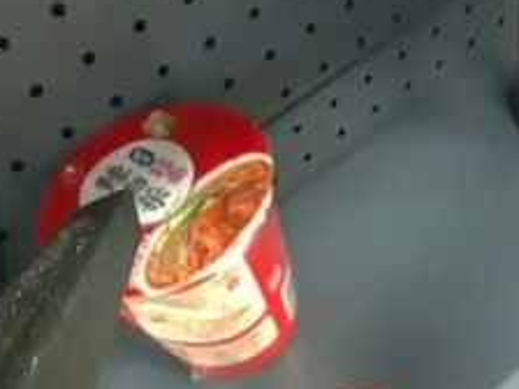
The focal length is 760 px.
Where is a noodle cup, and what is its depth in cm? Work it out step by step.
Pixel: (179, 153)
Edge pixels: (97, 135), (296, 319)
Span in the image = √((296 - 97)² + (319 - 135)²) = 271 px
True span ≈ 11.9 cm
Depth = focal length × true span / span in the image = 760 × 11.9 / 271 = 33.4 cm
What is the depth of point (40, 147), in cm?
30.9
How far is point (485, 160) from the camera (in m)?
0.41
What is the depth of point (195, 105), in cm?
32.1
